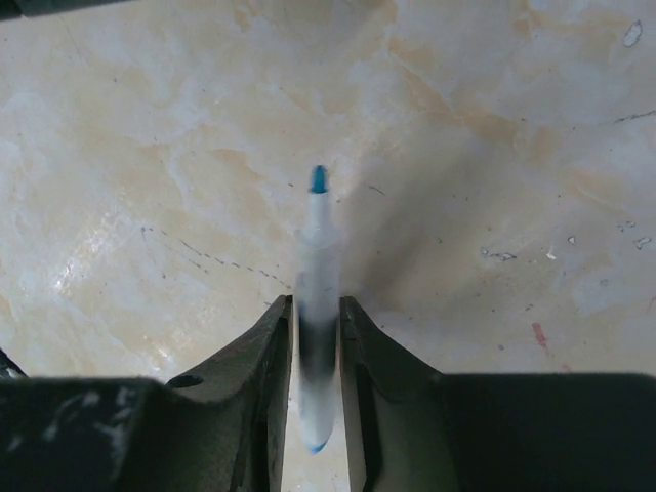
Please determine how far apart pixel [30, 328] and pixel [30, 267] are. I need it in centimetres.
Close to 3.6 cm.

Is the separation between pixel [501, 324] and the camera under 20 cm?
Yes

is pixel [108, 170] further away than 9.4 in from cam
No

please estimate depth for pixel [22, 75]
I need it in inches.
It's 6.4 in away.

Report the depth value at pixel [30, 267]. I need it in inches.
Estimated at 7.6 in.

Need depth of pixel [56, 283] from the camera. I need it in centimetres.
19.0 cm.

